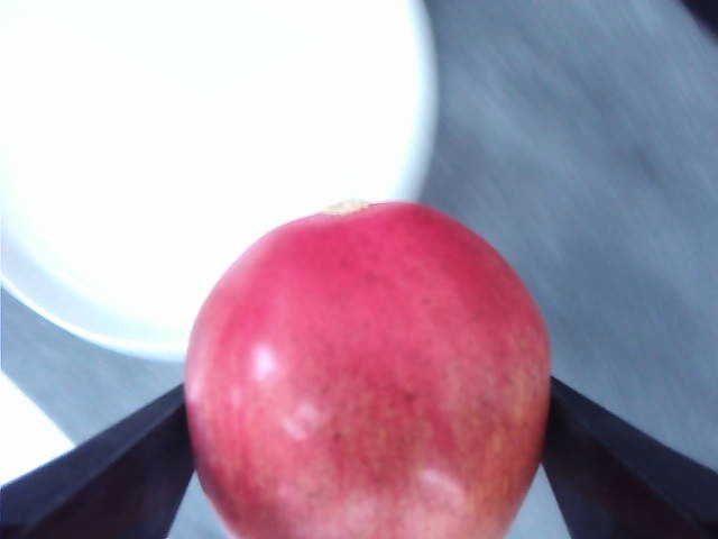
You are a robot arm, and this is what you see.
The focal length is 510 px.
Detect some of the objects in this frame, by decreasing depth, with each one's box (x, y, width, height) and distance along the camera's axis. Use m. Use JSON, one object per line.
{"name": "white object", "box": [0, 372, 74, 112], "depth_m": 0.228}
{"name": "white object", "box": [0, 0, 435, 359], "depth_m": 0.213}

